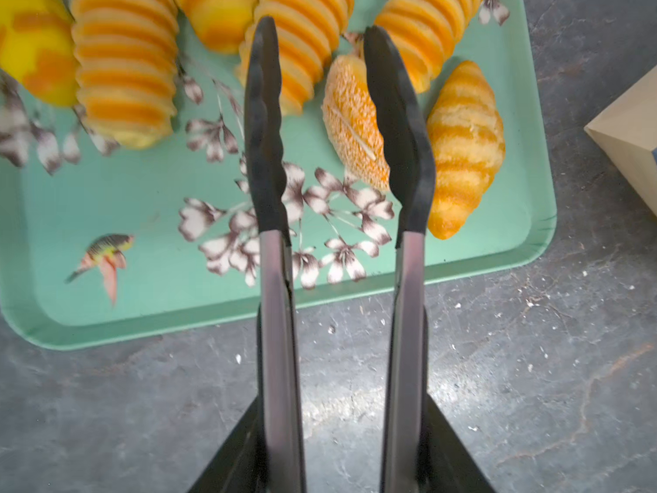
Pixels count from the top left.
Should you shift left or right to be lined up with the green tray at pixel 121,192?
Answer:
left
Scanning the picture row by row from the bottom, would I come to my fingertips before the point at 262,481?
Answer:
no
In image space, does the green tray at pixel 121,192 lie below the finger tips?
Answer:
no
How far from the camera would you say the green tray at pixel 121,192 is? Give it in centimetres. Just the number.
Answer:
23.5
